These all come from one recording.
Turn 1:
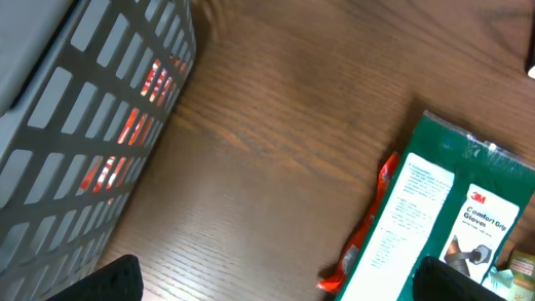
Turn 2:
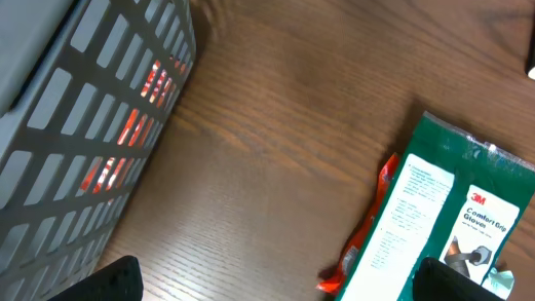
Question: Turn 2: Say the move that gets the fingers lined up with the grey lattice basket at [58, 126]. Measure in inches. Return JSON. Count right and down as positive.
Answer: {"right_in": -3.8, "down_in": -0.8}

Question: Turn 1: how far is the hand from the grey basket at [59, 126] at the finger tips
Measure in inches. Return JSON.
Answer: {"answer_in": 4.6}

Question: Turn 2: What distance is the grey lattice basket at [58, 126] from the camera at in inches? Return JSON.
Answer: {"answer_in": 5.8}

